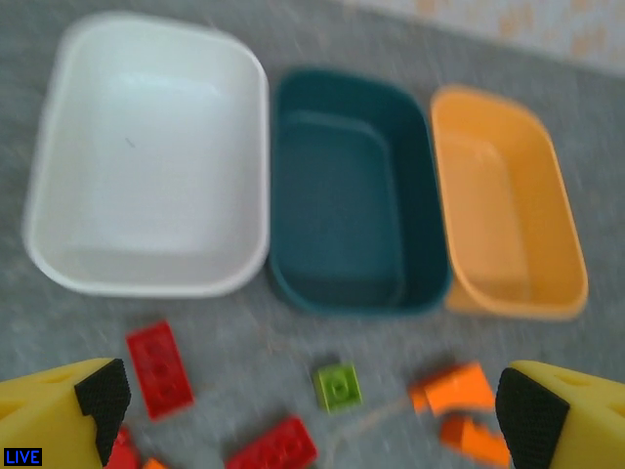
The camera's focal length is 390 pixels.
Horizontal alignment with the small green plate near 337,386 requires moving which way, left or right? right
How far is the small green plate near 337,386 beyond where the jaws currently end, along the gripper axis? 6 inches
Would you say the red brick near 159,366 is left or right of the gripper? left
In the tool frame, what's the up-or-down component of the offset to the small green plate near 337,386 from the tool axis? 7 inches down
